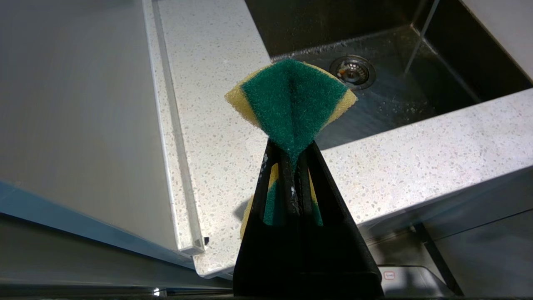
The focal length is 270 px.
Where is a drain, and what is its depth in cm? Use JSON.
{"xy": [352, 69], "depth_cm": 70.8}
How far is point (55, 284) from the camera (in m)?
0.144
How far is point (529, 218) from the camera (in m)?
0.607
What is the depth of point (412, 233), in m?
1.058
